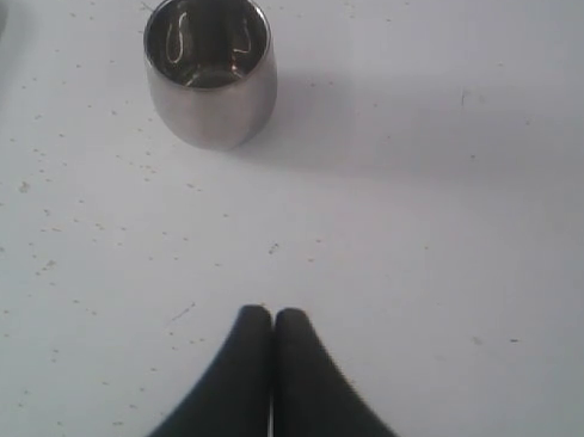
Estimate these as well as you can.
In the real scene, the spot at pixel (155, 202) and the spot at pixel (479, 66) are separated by 9in, point to point.
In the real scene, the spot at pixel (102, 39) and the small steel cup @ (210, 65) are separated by 4in, point to point.
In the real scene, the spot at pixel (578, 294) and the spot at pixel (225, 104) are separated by 9in, point to point.
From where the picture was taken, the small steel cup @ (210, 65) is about 14in away.
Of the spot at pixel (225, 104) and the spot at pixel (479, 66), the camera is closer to the spot at pixel (225, 104).
